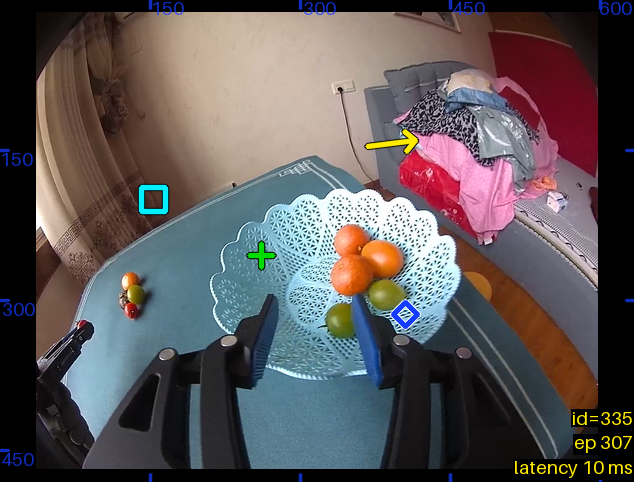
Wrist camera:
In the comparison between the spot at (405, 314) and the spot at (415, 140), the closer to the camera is the spot at (405, 314).
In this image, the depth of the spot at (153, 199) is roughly 120 cm.
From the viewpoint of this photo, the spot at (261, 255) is 23 cm away.
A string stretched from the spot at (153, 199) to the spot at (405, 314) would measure 165 cm.
